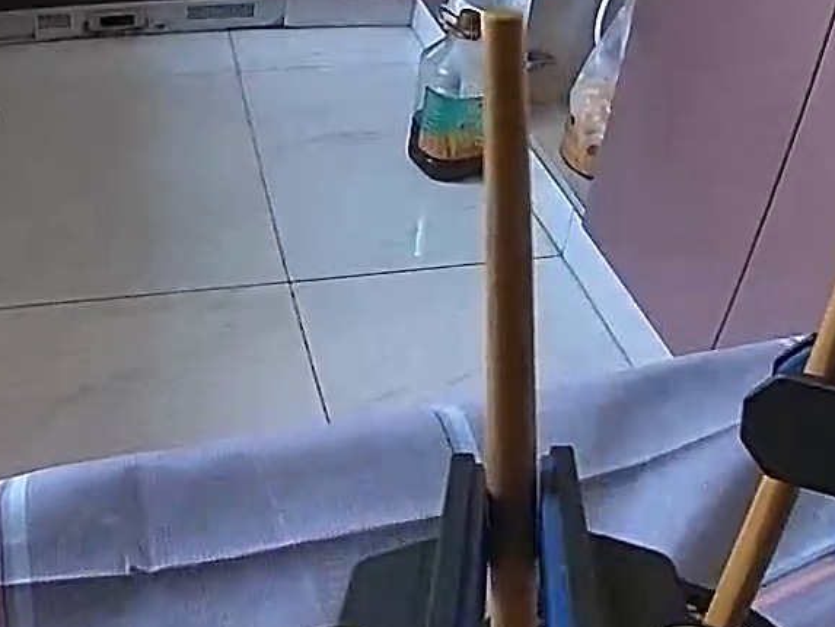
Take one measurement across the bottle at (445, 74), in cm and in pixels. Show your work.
Actual size ≈ 34.7 cm
Endpoints: (445, 12), (445, 181)
Apparent size = 181 - 12 = 169 px
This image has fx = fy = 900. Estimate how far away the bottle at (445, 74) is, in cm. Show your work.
Depth = focal length · actual size / apparent size = 900 · 34.7 / 169 = 184.8 cm
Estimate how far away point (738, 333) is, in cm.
116.9
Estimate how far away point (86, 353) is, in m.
1.292
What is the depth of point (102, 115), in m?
1.821
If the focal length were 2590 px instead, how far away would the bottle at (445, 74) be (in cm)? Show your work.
Depth = focal length · actual size / apparent size = 2590 · 34.7 / 169 = 531.8 cm
